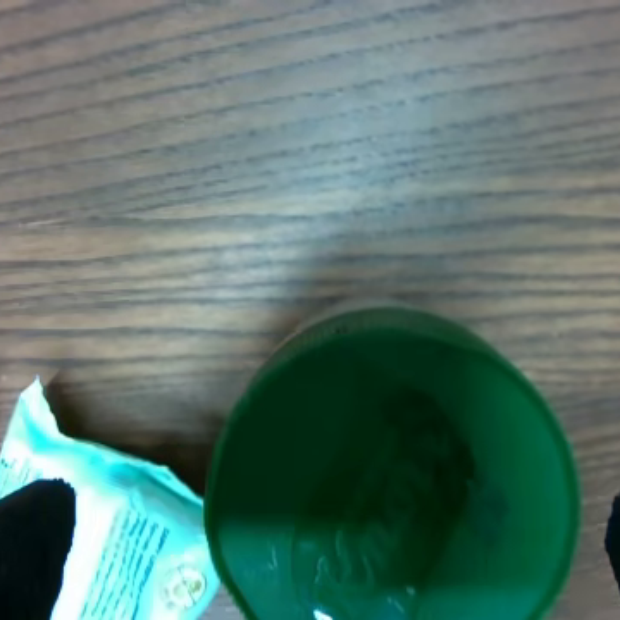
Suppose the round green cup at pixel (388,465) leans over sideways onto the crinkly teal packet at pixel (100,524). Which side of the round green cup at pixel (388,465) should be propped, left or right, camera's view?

left

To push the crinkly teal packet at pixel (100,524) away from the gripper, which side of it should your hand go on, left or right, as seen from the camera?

right

